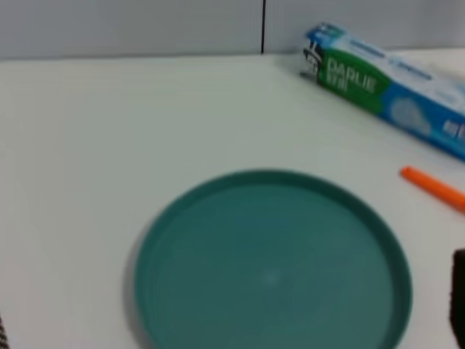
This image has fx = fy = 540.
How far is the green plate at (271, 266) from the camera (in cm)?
45.1
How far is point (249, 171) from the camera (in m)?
0.535
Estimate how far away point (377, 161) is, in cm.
57.7
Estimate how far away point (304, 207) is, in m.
0.516
